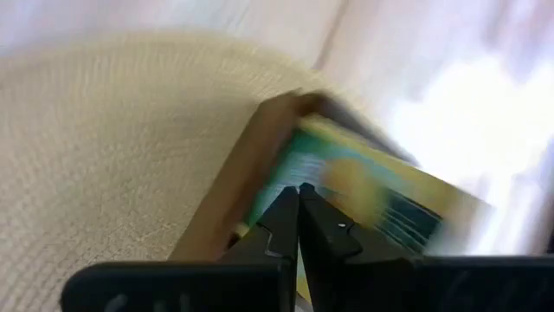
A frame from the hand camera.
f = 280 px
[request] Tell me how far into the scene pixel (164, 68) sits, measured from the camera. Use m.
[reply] 0.153 m
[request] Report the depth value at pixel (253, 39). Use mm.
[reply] 172 mm
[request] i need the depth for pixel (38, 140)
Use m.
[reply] 0.133 m
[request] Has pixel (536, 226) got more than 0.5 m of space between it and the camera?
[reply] no
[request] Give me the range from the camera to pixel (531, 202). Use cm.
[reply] 30.2 cm
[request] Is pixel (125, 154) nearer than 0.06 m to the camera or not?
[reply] no
